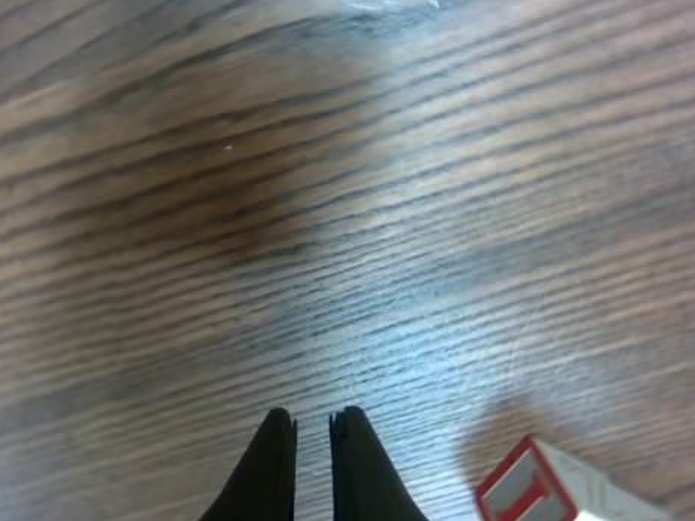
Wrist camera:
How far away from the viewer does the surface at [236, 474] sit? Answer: Approx. 6.7 centimetres
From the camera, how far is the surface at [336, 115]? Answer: Approx. 11.3 centimetres
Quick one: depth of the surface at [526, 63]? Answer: Approx. 11.3 centimetres
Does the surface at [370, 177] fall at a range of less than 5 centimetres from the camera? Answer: No
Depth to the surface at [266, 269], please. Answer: Approx. 12.5 centimetres
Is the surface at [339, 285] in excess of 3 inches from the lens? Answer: Yes
